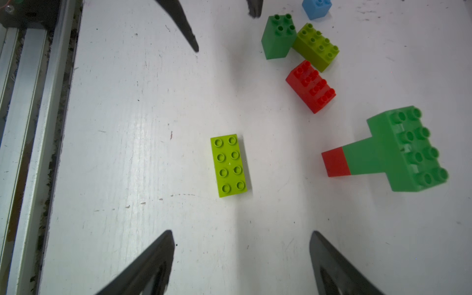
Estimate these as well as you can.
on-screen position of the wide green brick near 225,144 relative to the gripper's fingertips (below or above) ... above
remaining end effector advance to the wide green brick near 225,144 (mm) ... 110
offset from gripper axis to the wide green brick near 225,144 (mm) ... left 16, then up 4
